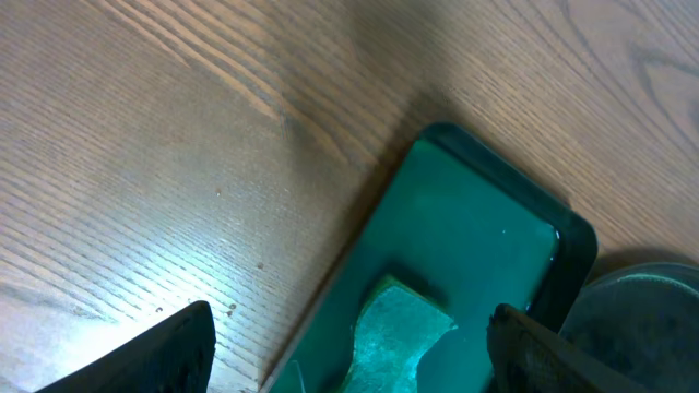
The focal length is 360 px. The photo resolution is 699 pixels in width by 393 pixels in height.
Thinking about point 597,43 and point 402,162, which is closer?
point 402,162

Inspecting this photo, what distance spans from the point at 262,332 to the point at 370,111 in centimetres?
19.5

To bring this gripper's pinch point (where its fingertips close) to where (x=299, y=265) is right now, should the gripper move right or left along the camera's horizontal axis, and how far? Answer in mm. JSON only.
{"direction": "left", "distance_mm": 40}

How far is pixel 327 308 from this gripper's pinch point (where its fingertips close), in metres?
0.19

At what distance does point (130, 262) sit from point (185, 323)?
209mm

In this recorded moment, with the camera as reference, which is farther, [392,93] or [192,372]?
[392,93]

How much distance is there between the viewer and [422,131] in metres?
0.29

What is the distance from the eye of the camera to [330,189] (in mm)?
286

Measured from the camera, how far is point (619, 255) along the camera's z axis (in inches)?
13.99

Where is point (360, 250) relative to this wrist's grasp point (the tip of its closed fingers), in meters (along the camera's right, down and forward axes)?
(0.009, 0.009, 0.192)

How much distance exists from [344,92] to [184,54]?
12.4cm

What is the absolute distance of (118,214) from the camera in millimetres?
248

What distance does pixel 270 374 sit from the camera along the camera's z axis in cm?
27.1

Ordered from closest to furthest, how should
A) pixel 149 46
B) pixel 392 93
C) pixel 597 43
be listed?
1. pixel 149 46
2. pixel 392 93
3. pixel 597 43

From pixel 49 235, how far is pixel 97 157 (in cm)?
6.1

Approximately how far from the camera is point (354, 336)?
0.27 metres

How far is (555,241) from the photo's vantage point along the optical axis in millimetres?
327

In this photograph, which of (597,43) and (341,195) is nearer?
(341,195)

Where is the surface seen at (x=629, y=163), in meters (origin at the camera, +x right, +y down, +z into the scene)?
(0.284, -0.035, 0.358)

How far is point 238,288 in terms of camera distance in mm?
267

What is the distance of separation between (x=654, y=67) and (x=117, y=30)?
1.633 feet

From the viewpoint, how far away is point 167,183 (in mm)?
256

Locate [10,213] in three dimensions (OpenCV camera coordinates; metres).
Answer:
(-0.226, 0.011, 0.233)

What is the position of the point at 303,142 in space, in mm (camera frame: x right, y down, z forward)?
(-38, -44, 281)

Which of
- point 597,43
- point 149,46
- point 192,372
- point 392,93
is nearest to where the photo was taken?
point 192,372

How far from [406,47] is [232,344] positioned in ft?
0.91

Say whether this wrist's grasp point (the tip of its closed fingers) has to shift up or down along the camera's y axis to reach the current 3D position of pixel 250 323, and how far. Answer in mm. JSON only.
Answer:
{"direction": "down", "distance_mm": 62}
